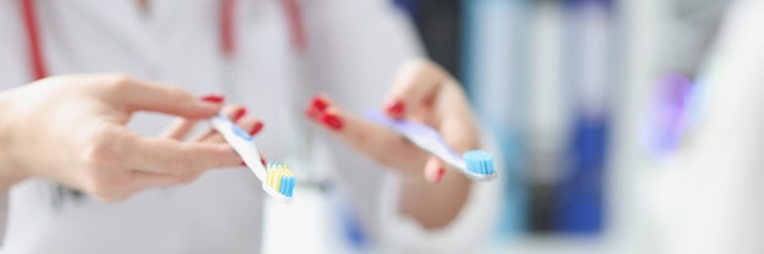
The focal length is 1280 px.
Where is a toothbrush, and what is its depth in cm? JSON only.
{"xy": [439, 148], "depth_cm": 90.3}
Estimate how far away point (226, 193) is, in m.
1.077
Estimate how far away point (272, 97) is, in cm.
113.6
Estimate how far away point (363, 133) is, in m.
0.983
